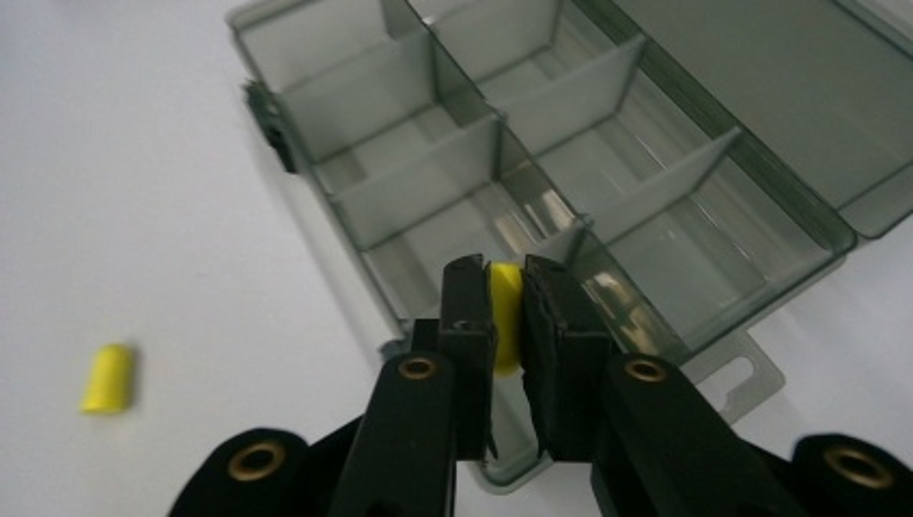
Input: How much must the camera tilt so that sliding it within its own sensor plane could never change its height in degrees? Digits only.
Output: 22
